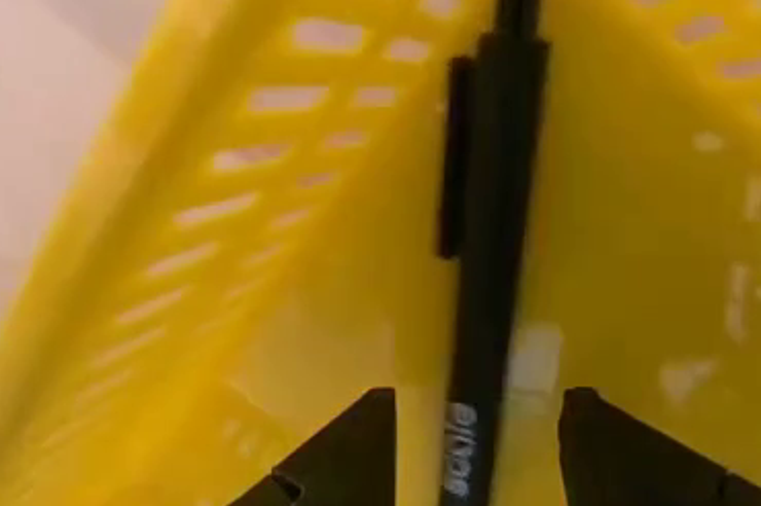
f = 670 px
Getting the fingertips onto the black pen located at (486, 254) requires moving 1mm left, 27mm up and 0mm back.
